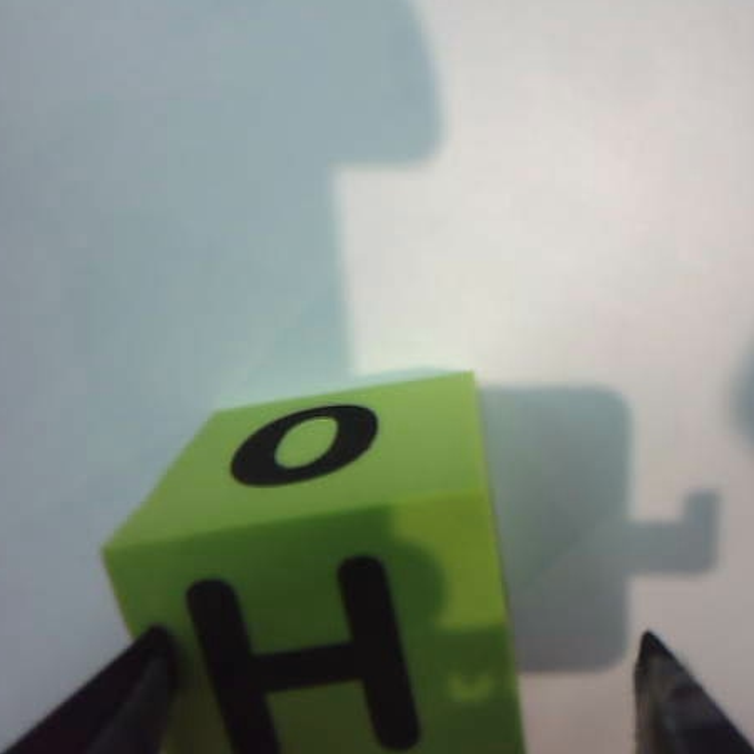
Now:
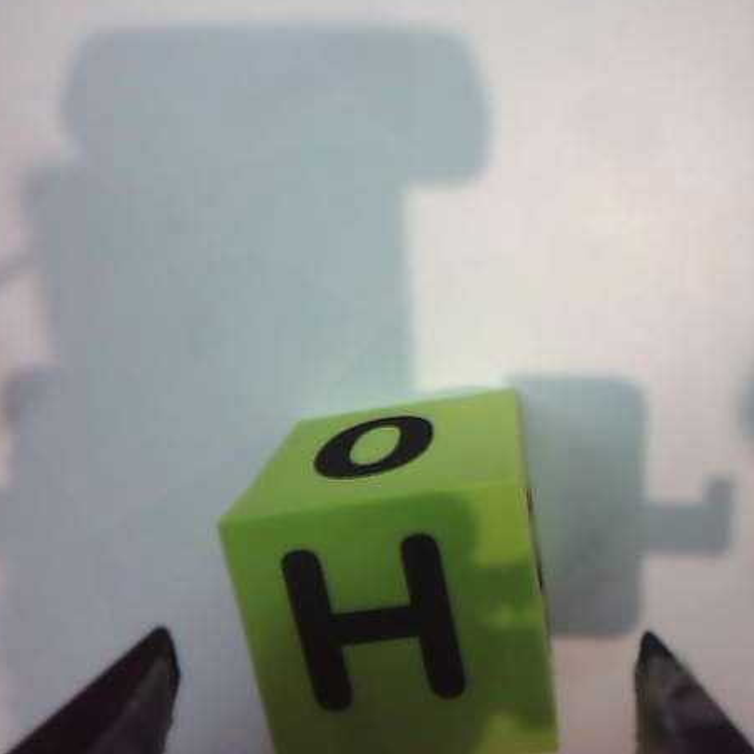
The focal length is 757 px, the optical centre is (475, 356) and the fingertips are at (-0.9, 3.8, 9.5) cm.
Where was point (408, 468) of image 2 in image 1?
[346, 473]
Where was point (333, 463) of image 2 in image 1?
[254, 466]
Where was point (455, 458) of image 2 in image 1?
[404, 460]
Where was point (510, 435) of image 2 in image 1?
[470, 430]
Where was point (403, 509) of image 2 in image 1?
[340, 525]
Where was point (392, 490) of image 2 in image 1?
[325, 501]
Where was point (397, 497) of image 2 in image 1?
[331, 510]
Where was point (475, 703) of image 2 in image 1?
out of view
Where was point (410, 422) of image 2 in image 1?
[349, 412]
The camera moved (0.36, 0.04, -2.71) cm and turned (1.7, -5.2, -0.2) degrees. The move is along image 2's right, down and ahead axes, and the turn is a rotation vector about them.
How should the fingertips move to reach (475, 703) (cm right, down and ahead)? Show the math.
In image 1: out of view, so can't triangulate
Estimated depth ≈ 12.5 cm
Right of the camera = (x − centre x) × depth ÷ focal length = (475 − 475) × 12.5 ÷ 757 = 0.0 cm
Down from the camera = (y − centre y) × depth ÷ focal length = (703 − 356) × 12.5 ÷ 757 = 5.7 cm
From the fingertips = (right, down, depth) − fingertips = (0.0, 5.7, 12.5) − (-0.9, 3.8, 9.5) = (0.9, 1.9, 3.0) cm
Between the fingers? no
